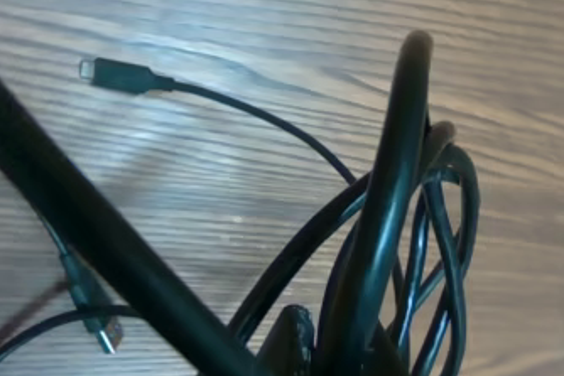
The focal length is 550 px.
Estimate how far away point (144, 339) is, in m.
0.255
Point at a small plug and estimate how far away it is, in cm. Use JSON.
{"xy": [113, 75], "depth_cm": 24.9}
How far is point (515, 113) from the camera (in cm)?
36.3
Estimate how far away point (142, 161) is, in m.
0.255
